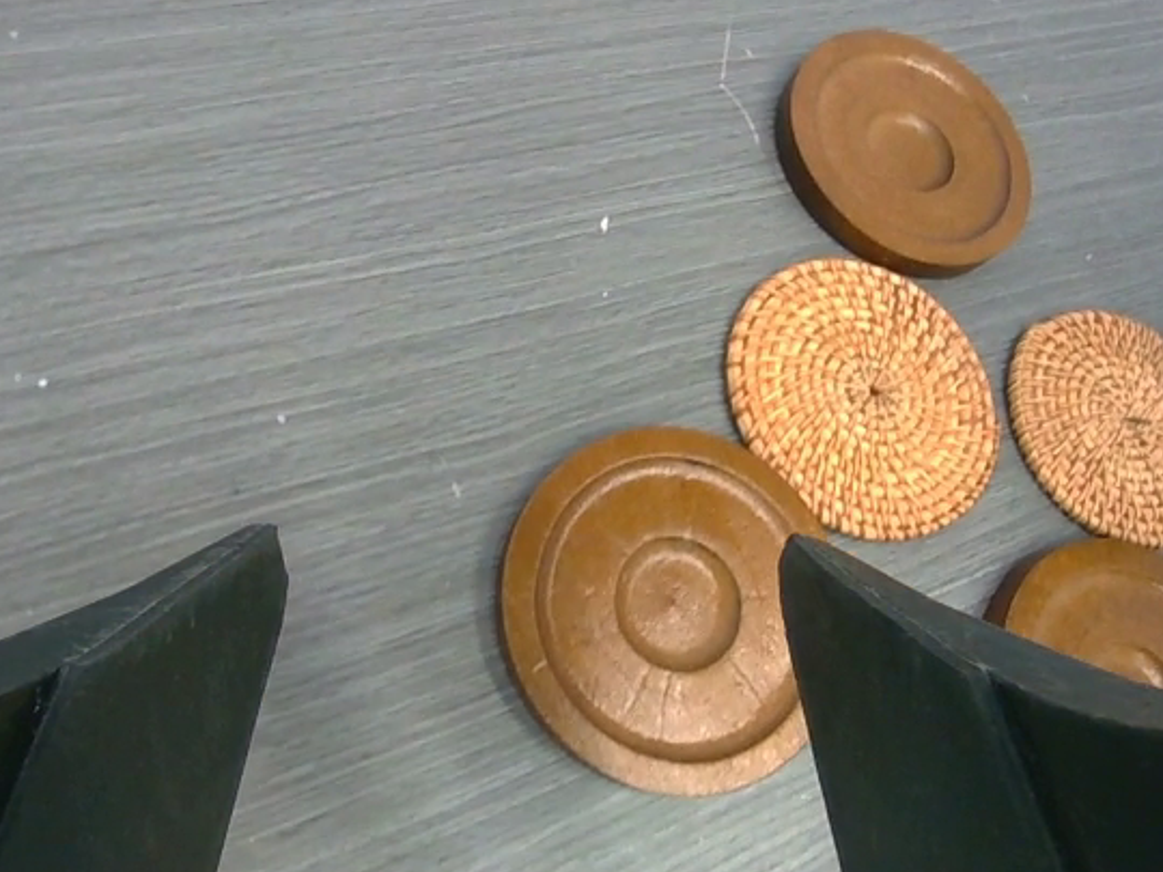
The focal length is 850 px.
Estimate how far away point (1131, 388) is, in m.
0.33
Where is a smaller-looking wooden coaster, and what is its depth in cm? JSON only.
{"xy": [1110, 603], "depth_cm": 28.8}
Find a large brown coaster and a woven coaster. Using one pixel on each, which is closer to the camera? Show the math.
Large brown coaster: at (645, 640), depth ≈ 25.1 cm
Woven coaster: at (860, 395), depth ≈ 29.6 cm
Compare the depths: 25.1 < 29.6
Closer to the camera: large brown coaster
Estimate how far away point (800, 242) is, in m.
0.32
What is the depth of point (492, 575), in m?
0.25
